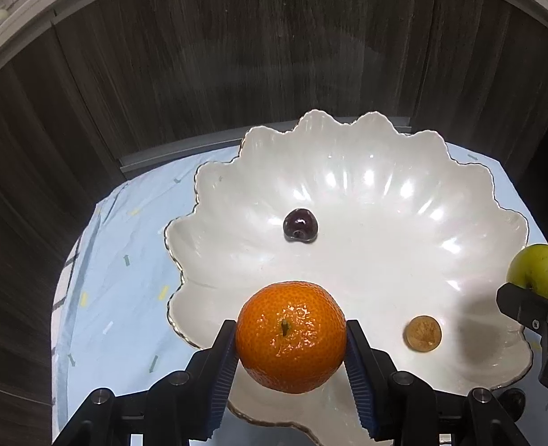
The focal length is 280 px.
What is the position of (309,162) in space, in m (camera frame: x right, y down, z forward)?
(0.034, -0.059, 0.263)

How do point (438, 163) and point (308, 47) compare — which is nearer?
point (438, 163)

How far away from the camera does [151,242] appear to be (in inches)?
10.41

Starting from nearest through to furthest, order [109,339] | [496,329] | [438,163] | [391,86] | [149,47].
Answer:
[496,329]
[109,339]
[438,163]
[149,47]
[391,86]

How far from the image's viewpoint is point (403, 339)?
0.586ft

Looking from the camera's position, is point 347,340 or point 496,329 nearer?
point 347,340

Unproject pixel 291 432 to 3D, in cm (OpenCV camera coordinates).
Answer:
(1.0, 14.3, 14.9)

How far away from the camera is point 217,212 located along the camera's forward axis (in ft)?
0.732

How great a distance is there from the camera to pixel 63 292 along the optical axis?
0.782 feet

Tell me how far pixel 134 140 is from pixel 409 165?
45.7 centimetres

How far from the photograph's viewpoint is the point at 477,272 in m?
0.189

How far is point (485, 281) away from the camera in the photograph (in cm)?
17.9

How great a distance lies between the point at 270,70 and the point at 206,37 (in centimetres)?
11.6

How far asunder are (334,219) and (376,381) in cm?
19.7

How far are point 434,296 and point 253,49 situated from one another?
1.321 feet

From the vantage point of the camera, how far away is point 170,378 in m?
0.069

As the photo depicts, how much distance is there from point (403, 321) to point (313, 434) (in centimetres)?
12.0

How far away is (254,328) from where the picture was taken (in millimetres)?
95

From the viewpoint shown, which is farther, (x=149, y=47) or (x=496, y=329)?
(x=149, y=47)

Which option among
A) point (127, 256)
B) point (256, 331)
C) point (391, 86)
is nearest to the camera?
point (256, 331)

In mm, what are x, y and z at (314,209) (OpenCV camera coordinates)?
(38, -14, 262)

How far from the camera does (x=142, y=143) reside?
1.515 ft

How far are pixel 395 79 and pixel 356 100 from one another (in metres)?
0.085
